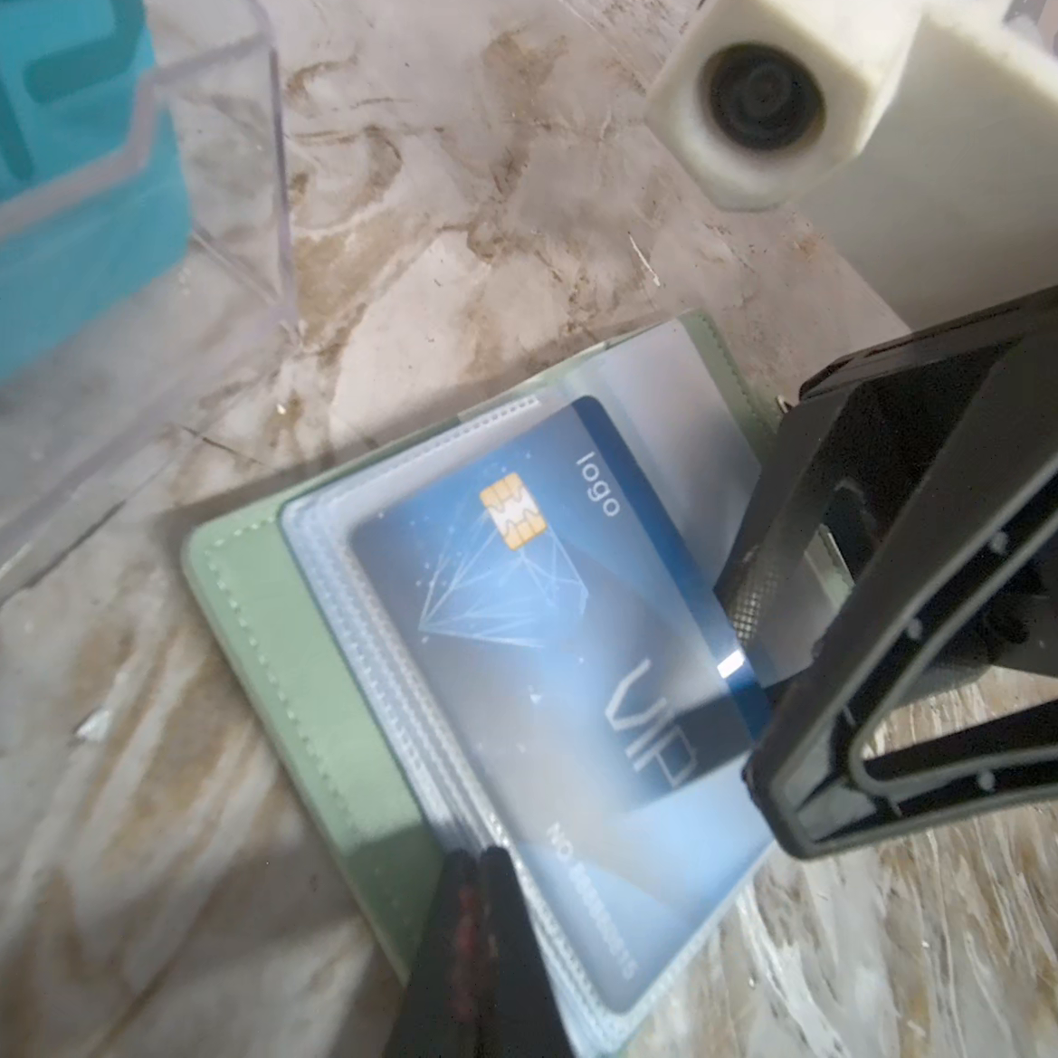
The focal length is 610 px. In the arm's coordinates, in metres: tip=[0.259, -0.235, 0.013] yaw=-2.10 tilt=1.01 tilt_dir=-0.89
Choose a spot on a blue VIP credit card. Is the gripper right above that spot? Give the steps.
Blue VIP credit card: at (521, 611)
Spot straight below the gripper: (447, 895)
Gap right in the picture ≈ 0.004 m
Gap up in the picture ≈ 0.041 m
Picture right, in the arm's axes = (cos(yaw), sin(yaw)) = (cos(-2.10), sin(-2.10)) = (-0.505, -0.863)
Picture up, in the arm's axes = (-sin(yaw), cos(yaw)) = (0.863, -0.505)
Move = gap right * picture right + gap up * picture up = 0.004 * (-0.505, -0.863) + 0.041 * (0.863, -0.505) = (0.033, -0.024) m
Goal = tip + move = (0.259, -0.235) + (0.033, -0.024) = (0.292, -0.259) m
Distance to move = sqrt(0.033^2 + (-0.024)^2) = 0.041 m
Lined up (within 0.02 m)? 0.041 >= 0.02, so no
